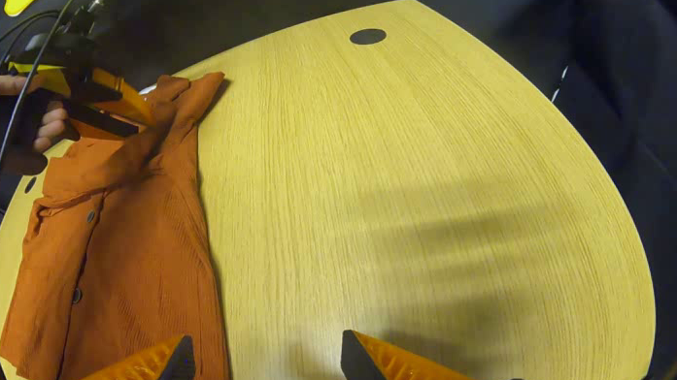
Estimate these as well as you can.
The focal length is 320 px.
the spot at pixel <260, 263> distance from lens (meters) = 0.246
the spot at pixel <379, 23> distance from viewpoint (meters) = 0.439
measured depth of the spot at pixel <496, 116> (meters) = 0.270
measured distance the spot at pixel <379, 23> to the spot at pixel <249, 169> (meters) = 0.352
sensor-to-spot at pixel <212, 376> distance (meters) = 0.184
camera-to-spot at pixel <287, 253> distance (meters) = 0.246
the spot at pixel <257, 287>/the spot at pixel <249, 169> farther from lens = spot at pixel <249, 169>
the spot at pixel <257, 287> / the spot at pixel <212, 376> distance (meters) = 0.093
